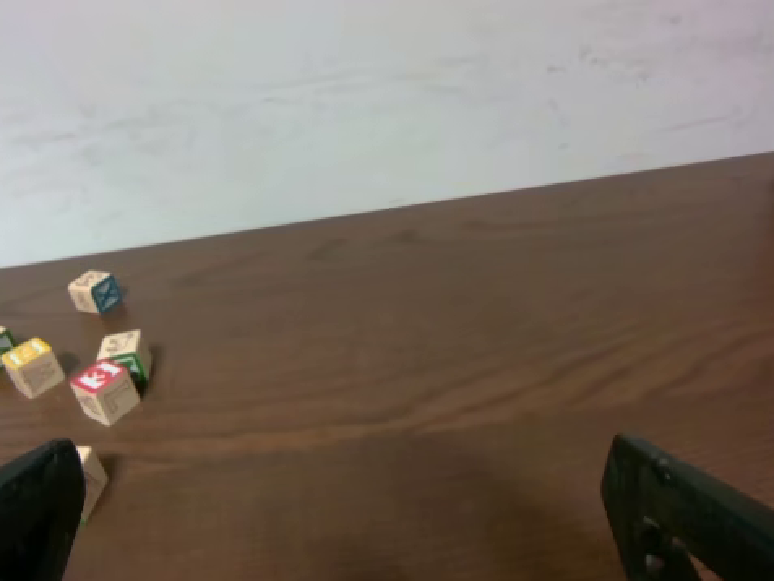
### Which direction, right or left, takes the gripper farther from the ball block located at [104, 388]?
Right

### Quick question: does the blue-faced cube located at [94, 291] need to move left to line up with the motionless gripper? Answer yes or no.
No

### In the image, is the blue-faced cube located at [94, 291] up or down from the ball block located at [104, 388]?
Up

